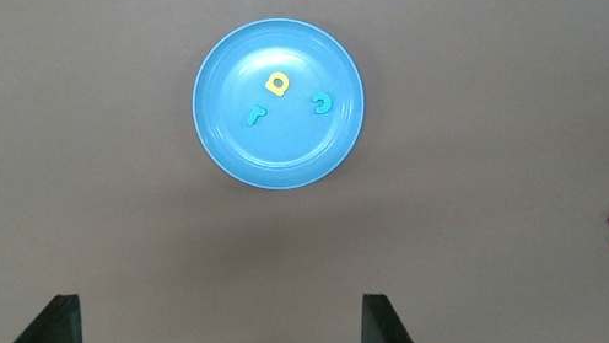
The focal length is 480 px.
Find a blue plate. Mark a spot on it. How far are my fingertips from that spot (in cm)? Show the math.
Where the fingertips would meet: at (223, 304), depth ≈ 16.4 cm
Blue plate: at (278, 97), depth ≈ 56.6 cm
Ahead = object depth - fingertip depth = 56.6 - 16.4 = 40.2 cm
Right of the fingertips ≈ 4.0 cm
Down from the fingertips ≈ -9.4 cm
Straight-line distance = sqrt(ahead^2 + right^2 + down^2) = sqrt(40.2^2 + 4.0^2 + (-9.4)^2) = 41.5 cm
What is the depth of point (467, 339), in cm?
60.0
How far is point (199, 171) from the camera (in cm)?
58.7
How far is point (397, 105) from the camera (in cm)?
57.0
